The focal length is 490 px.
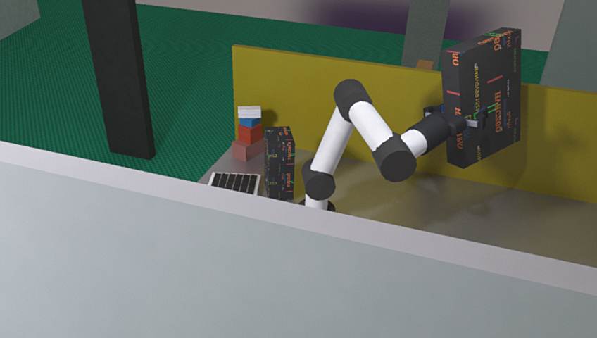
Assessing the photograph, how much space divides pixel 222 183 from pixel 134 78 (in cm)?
150.1

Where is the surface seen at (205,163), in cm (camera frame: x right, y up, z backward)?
(-52.2, 3.0, -275.4)

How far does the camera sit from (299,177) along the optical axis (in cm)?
132.5

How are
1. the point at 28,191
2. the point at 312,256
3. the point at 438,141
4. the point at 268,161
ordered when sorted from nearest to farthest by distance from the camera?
the point at 312,256 < the point at 28,191 < the point at 438,141 < the point at 268,161

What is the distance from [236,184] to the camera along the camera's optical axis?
1.257 metres

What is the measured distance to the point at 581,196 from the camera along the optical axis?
1269mm

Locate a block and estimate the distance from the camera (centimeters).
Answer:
(250, 134), 136.0 centimeters

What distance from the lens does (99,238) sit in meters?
0.301

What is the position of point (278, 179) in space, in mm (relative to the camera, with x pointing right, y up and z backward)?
(-49, -27, -1196)

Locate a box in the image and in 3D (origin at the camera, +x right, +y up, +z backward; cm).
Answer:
(279, 163), at (-4.4, 1.4, -117.2)

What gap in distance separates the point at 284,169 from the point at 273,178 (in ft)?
0.115

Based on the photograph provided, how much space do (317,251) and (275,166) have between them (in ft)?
3.041

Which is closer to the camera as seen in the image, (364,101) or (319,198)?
(364,101)

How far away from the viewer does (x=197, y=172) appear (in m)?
2.668

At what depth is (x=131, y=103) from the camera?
2606 mm

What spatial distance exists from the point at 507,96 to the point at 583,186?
1.213 ft

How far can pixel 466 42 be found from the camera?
3.407 feet

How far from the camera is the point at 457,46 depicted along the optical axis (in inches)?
40.51

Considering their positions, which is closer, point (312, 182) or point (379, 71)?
point (312, 182)
